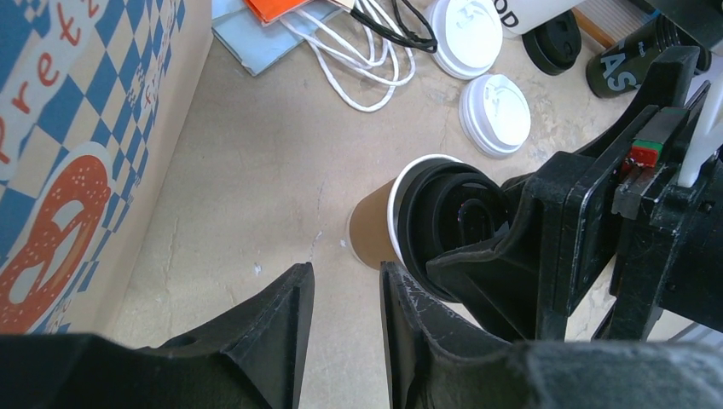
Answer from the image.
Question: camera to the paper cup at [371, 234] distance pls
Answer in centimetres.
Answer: Looks like 25.5 centimeters.

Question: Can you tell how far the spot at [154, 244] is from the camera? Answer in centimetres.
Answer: Roughly 23.9 centimeters.

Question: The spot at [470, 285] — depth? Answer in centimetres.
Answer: Estimated at 17.9 centimeters.

